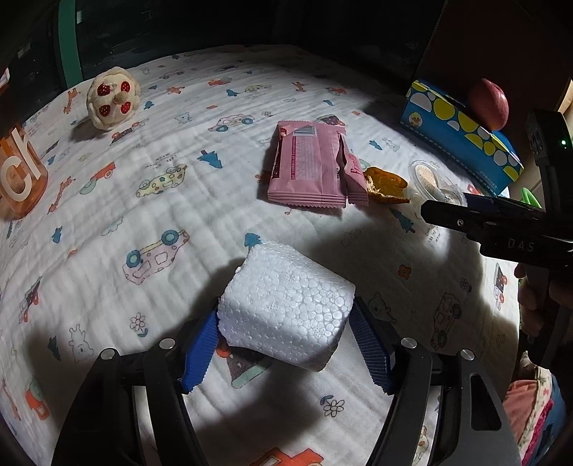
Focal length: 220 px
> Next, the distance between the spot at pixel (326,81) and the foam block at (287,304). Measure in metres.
0.425 m
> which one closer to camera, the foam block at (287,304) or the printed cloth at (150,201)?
the foam block
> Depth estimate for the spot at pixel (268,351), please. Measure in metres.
0.095 m
